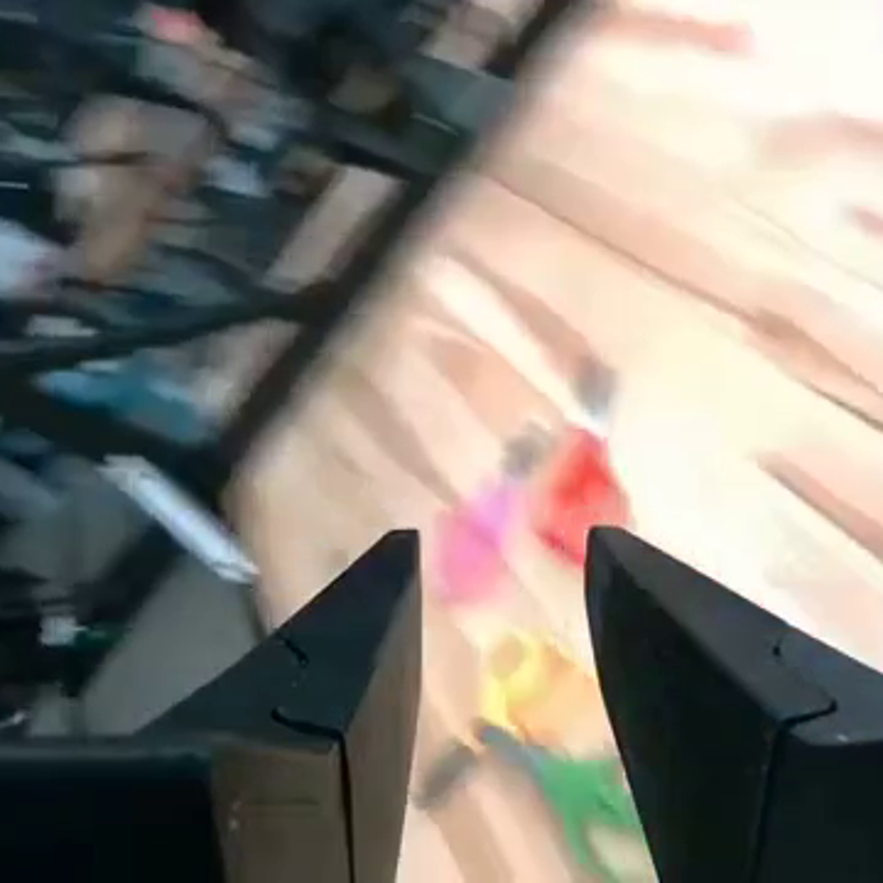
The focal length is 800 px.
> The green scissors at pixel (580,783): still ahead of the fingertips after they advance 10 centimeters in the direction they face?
Yep
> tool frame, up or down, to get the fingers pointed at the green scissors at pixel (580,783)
Down
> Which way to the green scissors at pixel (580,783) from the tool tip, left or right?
Right
